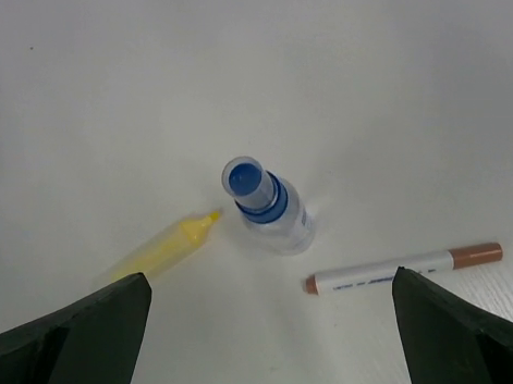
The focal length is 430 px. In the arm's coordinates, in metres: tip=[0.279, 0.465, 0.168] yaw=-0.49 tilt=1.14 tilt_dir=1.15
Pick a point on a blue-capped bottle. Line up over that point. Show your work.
Blue-capped bottle: at (267, 200)
Where the gripper would land: (310, 308)
Error right in the picture ~ -0.005 m
Error up in the picture ~ 0.037 m
Picture right, in the arm's axes = (cos(yaw), sin(yaw)) = (cos(-0.49), sin(-0.49)) = (0.882, -0.471)
Picture up, in the arm's axes = (-sin(yaw), cos(yaw)) = (0.471, 0.882)
Move = error right * picture right + error up * picture up = -0.005 * (0.882, -0.471) + 0.037 * (0.471, 0.882) = (0.013, 0.035) m
New position = tip + move = (0.279, 0.465) + (0.013, 0.035) = (0.292, 0.500) m
Distance to move = sqrt(0.013**2 + 0.035**2) = 0.037 m
Lined up before moving (within 0.02 m)? 0.037 >= 0.02, so no
